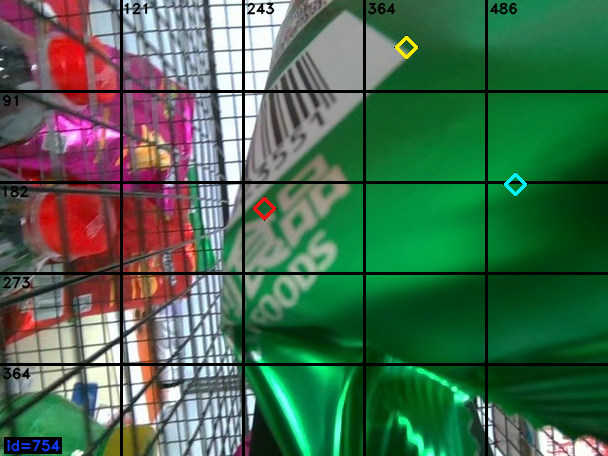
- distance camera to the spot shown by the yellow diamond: 2.6 in.
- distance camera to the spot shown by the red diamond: 2.8 in.
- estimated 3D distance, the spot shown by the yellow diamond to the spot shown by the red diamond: 1.5 in.
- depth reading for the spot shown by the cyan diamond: 2.6 in.
